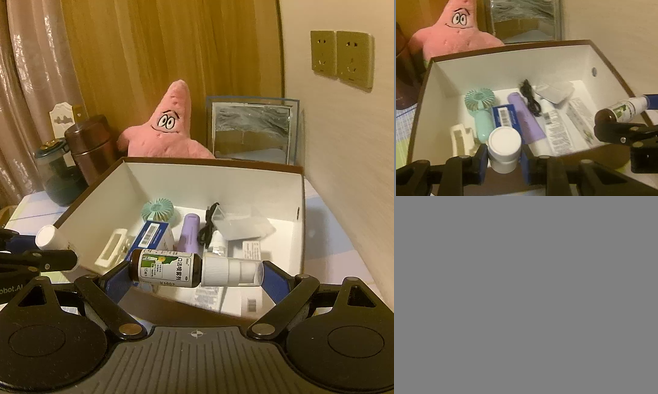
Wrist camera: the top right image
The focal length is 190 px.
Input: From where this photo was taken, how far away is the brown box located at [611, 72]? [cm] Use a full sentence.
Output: The brown box located at [611, 72] sits 31.6 centimetres from the camera.
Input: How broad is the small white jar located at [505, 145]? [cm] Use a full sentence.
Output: The estimated width of the small white jar located at [505, 145] is 2.3 centimetres.
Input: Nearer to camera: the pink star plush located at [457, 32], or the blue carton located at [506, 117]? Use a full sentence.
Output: Between the pink star plush located at [457, 32] and the blue carton located at [506, 117], the one that comes first in depth is the blue carton.
